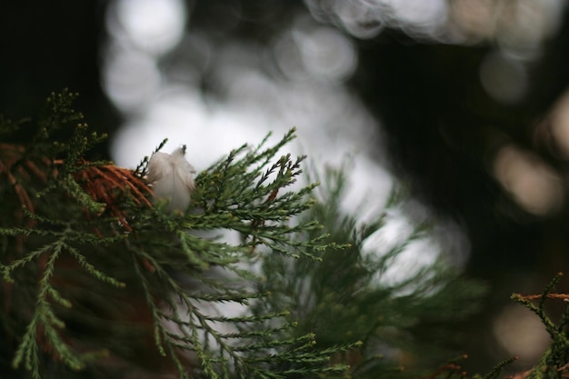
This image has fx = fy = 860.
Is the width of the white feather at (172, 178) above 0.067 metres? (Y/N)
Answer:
N
